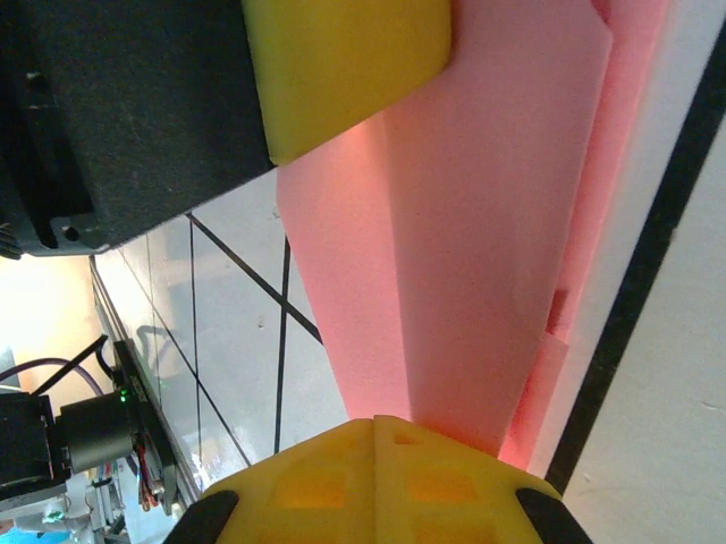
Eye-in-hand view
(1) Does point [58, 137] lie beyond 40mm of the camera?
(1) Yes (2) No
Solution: 1
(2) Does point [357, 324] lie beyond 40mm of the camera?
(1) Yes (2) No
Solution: 1
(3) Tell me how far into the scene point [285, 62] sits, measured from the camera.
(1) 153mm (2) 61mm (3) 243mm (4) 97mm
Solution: 2
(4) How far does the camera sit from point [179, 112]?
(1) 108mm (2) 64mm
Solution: 2
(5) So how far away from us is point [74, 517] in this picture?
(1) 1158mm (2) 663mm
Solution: 1
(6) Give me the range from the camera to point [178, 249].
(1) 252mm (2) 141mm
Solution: 1
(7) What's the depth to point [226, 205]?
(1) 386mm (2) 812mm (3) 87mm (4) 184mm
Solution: 4
